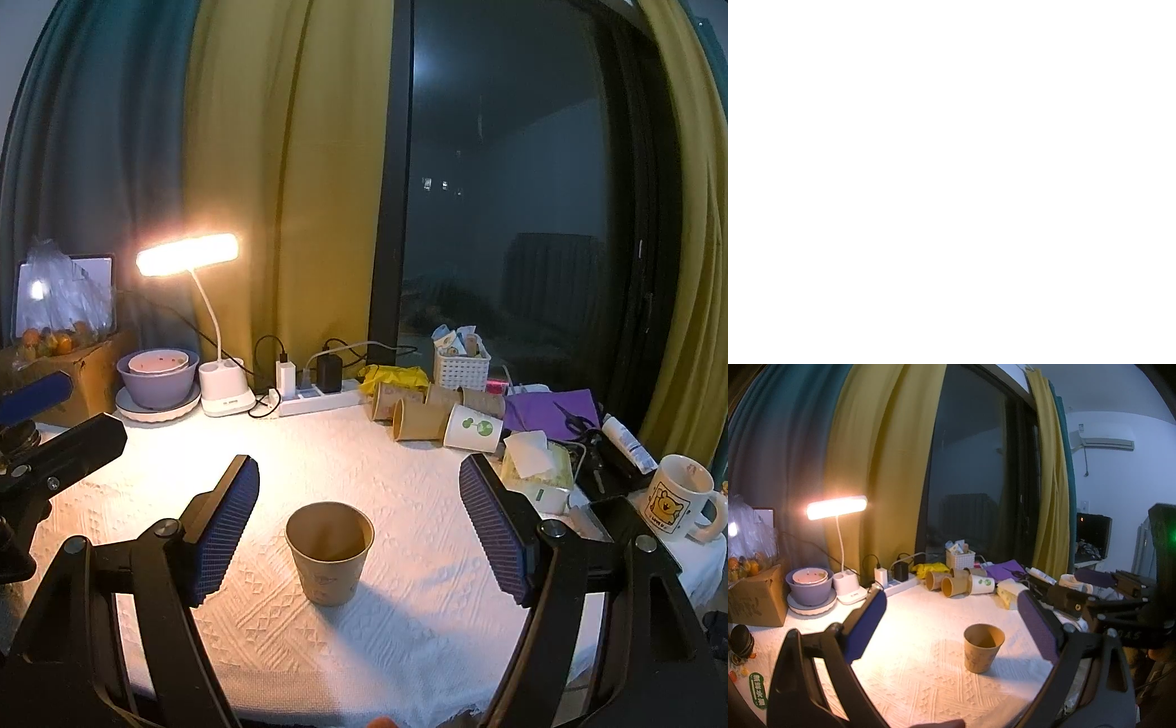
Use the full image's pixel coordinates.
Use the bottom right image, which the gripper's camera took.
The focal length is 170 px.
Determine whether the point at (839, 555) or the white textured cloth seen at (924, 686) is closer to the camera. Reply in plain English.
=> Of the white textured cloth seen at (924, 686) and the point at (839, 555), the one nearer the lens is the white textured cloth seen at (924, 686).
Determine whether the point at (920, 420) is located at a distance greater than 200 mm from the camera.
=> yes
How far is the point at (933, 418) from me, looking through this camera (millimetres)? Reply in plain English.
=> The camera depth at the point at (933, 418) is 503 mm.
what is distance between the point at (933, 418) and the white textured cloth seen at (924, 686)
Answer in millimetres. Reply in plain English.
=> Between the point at (933, 418) and the white textured cloth seen at (924, 686), the distance is 766 mm.
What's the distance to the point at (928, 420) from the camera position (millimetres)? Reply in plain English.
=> The estimated depth of the point at (928, 420) from the camera is 497 mm.
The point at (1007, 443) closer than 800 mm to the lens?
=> no
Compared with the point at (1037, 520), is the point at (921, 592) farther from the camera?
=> no
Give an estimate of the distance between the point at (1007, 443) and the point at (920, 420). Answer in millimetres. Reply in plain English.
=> In the real scene, the point at (1007, 443) and the point at (920, 420) are separated by 983 mm, point to point.
